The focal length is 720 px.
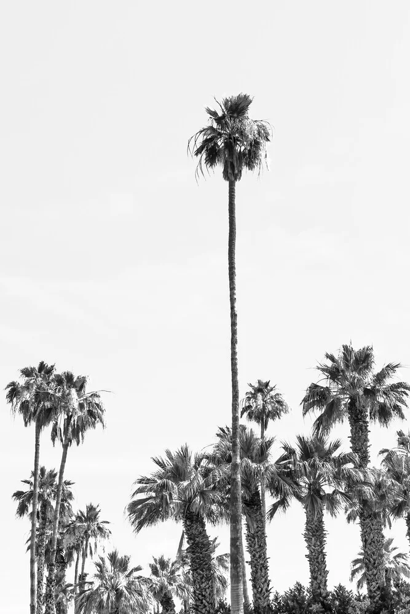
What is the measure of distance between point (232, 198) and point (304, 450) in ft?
40.9

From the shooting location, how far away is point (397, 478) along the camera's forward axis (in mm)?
37688

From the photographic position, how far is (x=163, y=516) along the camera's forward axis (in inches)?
1173

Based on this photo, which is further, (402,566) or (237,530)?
(402,566)

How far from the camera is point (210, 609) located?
95.7 feet

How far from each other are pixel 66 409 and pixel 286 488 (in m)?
18.7

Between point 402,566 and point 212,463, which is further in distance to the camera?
point 402,566

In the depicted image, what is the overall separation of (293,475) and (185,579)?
37.5ft

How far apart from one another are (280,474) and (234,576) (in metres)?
8.53

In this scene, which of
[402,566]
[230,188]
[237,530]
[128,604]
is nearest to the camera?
[237,530]

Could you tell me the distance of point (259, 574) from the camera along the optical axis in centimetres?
3203

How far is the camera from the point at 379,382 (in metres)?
37.2

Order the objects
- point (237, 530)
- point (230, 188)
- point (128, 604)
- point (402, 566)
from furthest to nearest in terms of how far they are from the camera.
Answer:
point (402, 566)
point (128, 604)
point (230, 188)
point (237, 530)

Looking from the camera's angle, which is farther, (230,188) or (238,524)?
(230,188)

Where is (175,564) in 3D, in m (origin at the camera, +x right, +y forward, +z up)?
(-1.61, 39.16, -14.07)

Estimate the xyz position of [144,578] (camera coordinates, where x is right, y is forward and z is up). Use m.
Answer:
(-3.04, 36.19, -13.71)

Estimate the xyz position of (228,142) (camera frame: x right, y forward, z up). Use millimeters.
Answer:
(953, 28531, 6536)

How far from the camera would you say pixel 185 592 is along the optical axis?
38031mm

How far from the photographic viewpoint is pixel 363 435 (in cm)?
3638

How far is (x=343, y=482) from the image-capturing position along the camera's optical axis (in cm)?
3241

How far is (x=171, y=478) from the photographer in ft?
98.9

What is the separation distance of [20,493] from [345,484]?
29.7m

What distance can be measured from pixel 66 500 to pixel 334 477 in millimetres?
28001
